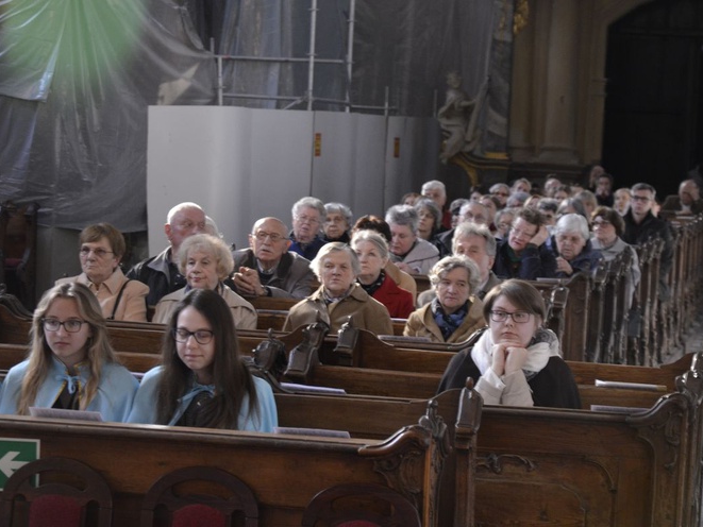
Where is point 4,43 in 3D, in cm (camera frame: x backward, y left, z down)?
(-1175, 301, -191)

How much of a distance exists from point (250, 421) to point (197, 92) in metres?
7.91

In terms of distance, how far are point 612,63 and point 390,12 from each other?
227 inches

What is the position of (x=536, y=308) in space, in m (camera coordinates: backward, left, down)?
(-4.75, -0.65, 0.16)

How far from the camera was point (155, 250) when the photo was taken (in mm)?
11256

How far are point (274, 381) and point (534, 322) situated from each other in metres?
0.94

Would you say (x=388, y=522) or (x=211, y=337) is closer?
(x=388, y=522)

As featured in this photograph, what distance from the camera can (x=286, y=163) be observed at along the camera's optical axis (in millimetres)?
11622

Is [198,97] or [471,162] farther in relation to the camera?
[471,162]

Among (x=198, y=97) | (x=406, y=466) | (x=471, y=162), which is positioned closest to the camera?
(x=406, y=466)

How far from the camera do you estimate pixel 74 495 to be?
141 inches

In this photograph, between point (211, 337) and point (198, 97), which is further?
point (198, 97)

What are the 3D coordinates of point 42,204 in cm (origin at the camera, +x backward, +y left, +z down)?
(-1191, 272, -52)

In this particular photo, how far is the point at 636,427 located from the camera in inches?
172

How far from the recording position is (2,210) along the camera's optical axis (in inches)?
442

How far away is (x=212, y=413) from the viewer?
4.06m

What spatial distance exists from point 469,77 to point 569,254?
8.21 m

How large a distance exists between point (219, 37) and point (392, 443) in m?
9.39

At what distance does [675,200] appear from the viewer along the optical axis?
16.1 metres

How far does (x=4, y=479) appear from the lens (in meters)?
3.65

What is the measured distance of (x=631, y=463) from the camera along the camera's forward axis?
14.5 feet

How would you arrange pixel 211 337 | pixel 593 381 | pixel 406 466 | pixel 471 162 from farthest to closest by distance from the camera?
pixel 471 162 → pixel 593 381 → pixel 211 337 → pixel 406 466

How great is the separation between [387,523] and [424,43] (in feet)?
39.6
